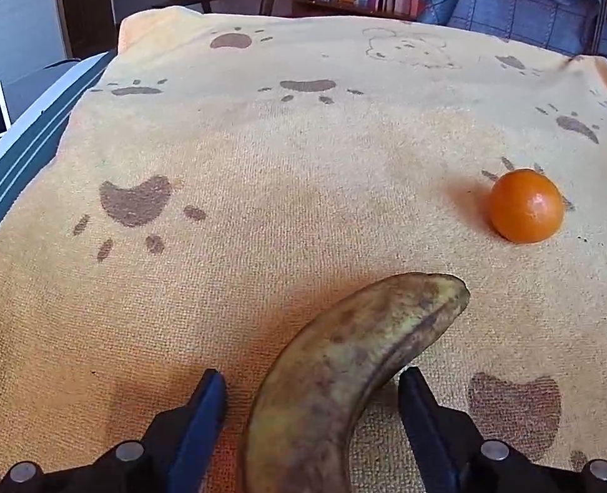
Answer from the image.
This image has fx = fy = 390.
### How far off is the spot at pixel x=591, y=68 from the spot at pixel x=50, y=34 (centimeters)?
349.0 cm

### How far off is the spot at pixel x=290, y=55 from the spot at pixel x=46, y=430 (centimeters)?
33.7 cm

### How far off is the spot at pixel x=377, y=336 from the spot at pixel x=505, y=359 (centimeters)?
6.2 cm

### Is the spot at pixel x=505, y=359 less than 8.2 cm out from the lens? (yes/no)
no

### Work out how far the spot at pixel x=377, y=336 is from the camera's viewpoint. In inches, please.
4.4 in

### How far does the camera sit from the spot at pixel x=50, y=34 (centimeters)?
230.8 cm

